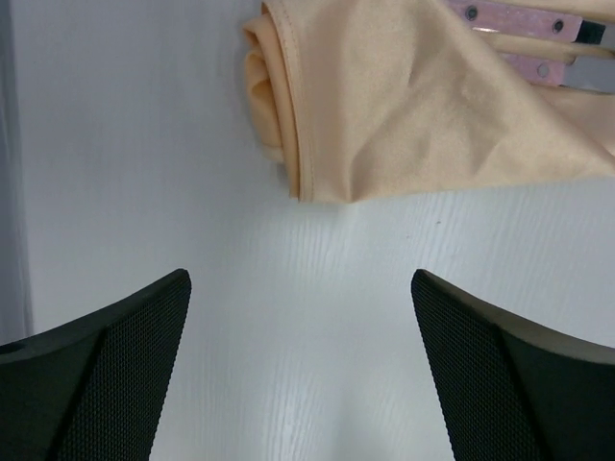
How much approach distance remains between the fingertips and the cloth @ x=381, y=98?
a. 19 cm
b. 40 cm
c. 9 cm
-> c. 9 cm
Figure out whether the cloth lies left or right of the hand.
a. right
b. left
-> a. right
